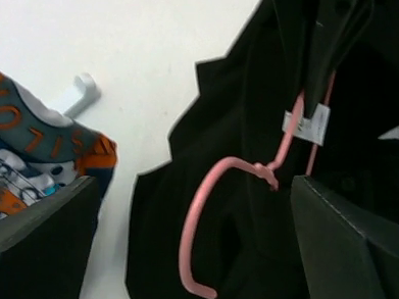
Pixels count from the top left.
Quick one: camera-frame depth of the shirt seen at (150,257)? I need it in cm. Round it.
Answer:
42 centimeters
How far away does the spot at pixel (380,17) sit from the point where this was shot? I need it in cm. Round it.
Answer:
25 centimeters
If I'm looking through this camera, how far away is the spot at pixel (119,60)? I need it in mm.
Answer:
546 millimeters
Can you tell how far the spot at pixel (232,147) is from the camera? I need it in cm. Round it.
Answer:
40 centimeters
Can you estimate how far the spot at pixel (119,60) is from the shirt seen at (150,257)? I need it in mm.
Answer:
273 millimeters
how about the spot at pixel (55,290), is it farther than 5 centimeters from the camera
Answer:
yes
